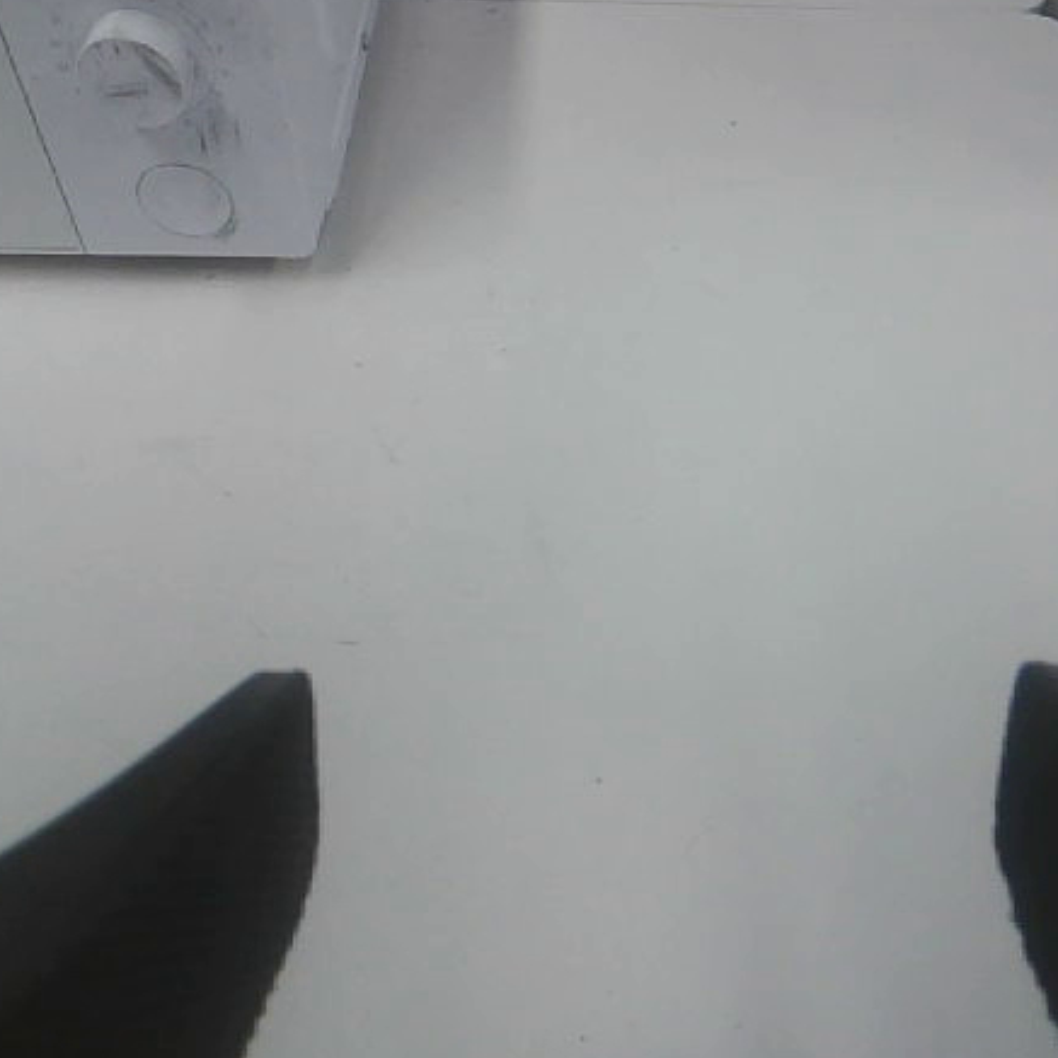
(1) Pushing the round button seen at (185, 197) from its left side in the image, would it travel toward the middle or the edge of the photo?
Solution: the middle
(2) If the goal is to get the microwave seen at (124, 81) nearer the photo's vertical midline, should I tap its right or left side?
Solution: left
